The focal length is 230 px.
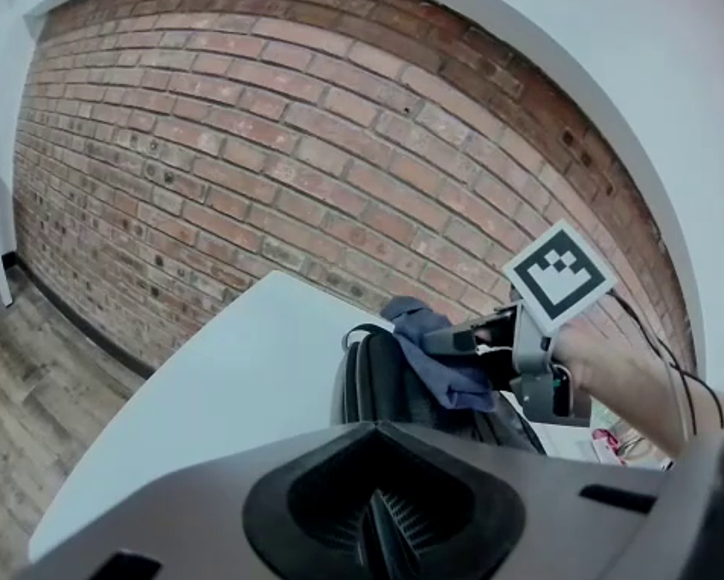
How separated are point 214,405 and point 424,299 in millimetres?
480

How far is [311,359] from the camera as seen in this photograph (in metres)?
0.347

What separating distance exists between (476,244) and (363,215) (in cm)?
26.6

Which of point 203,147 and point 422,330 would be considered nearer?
point 422,330

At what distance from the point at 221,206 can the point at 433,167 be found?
0.487m

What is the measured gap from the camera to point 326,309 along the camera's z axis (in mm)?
500

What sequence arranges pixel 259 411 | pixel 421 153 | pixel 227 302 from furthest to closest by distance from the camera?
pixel 227 302, pixel 421 153, pixel 259 411

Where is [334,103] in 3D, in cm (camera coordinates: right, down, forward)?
(-5.8, -38.7, 41.1)

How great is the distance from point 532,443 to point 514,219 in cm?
46.4

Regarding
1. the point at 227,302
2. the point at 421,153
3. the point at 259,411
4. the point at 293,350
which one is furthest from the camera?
the point at 227,302

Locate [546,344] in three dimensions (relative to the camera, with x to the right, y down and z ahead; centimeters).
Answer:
(13.9, 3.8, 14.1)

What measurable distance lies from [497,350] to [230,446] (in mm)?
278

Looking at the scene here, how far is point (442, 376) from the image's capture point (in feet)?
0.721

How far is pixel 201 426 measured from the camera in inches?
7.27

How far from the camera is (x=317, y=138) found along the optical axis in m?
0.439

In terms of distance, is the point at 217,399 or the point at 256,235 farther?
the point at 256,235

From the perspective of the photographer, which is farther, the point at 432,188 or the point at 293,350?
the point at 432,188

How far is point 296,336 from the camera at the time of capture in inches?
14.84

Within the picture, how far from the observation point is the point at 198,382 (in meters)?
0.224

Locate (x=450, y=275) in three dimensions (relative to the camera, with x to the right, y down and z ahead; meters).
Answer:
(0.210, -0.037, 0.529)

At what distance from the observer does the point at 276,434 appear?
21.7 cm

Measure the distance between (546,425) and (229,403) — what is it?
759mm

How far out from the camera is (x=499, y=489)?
0.043 m
